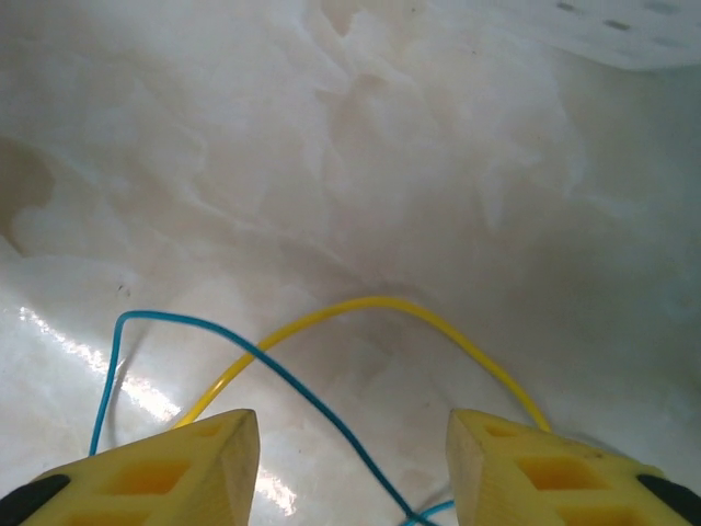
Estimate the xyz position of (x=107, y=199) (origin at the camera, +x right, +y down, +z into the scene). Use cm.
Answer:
(-6.9, -1.9, 12.2)

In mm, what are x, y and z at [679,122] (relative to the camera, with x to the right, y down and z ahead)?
(94, -42, 122)

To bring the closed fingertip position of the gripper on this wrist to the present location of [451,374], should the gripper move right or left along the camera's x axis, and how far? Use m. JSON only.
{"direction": "right", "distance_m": 0.029}

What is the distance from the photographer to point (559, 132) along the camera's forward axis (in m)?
0.122

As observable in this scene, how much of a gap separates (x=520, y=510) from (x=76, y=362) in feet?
0.406

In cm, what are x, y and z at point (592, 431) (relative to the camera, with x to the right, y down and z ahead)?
(7.3, 4.9, 12.9)

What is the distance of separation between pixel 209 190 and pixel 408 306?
0.215 feet

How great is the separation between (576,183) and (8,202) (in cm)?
16.3

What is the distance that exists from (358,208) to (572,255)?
6.4cm

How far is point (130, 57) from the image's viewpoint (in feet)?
0.390

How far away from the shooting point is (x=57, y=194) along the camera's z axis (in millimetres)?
121

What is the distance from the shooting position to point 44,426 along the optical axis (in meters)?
0.126

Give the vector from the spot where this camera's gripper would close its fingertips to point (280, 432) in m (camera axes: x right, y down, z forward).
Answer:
(-0.021, 0.014, 0.034)

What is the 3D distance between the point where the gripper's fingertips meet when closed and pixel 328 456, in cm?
4.1

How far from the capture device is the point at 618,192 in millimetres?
124

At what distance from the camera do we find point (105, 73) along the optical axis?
0.391 ft

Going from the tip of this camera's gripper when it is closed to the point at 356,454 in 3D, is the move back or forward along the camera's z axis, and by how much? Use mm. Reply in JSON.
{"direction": "forward", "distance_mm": 35}

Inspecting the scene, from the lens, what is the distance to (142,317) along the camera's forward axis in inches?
4.89

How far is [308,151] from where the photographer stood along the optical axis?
4.79 inches

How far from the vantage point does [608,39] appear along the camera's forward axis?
0.395 ft

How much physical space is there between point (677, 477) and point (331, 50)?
0.536 ft
